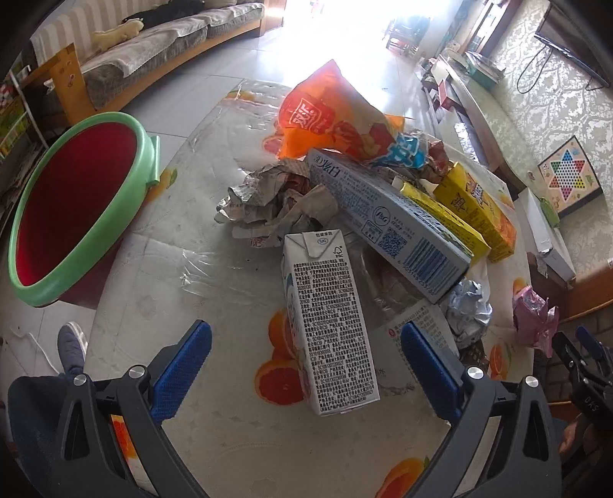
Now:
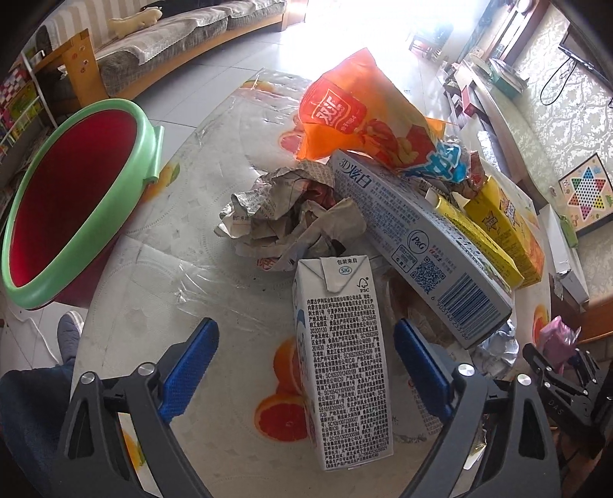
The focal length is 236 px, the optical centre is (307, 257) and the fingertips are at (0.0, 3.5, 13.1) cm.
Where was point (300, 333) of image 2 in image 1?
[289, 297]
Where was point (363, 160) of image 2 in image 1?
[334, 155]
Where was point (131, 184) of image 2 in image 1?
[136, 188]
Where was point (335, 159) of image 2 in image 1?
[310, 156]
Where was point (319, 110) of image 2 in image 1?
[295, 116]
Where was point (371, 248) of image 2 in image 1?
[344, 226]
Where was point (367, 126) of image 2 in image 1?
[336, 127]
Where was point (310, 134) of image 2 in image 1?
[289, 137]
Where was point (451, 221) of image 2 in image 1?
[414, 200]
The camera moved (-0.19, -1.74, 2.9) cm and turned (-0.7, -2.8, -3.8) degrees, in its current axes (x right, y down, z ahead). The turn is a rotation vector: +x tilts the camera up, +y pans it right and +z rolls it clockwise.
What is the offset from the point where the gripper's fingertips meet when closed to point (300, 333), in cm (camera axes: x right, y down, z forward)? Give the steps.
Match in image 1: (289, 297)
Lens distortion: small
With the camera's turn undone = (289, 297) rotated by (0.7, 2.8, 3.8) degrees = (298, 293)
Parallax in y = 293 - 333 = -40 px
Pixels from centre = 293 - 257 = 36 px
Depth = (focal length * move down - pixels from centre * move ahead) / parallax = (236 * (-1.74) - 36 * 2.9) / (-40) = (-410.64 - 104.4) / (-40) = -515.04 / (-40) = 12.9 cm
Right of the camera = (x - centre x) * depth / focal length = (300 - 307) * 12.9 / 236 = -0.4 cm
Down from the camera = (y - centre y) * depth / focal length = (333 - 257) * 12.9 / 236 = 4.2 cm
From the fingertips = (right, down, depth) - fingertips = (-0.4, 4.2, 12.9) - (0.0, 3.5, 13.1) = (-0.4, 0.7, -0.2) cm
If I closed now, would that point be between the fingertips? yes
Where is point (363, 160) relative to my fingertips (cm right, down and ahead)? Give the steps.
Match in image 1: (334, 155)
Lens distortion: too large to triangulate
Estimated depth ~ 14.7 cm
Right of the camera ~ 3.8 cm
Down from the camera ~ -6.6 cm
From the fingertips = (right, down, depth) - fingertips = (3.8, -6.6, 14.7) - (0.0, 3.5, 13.1) = (3.8, -10.1, 1.6) cm
If I closed now, would that point be between the fingertips? no
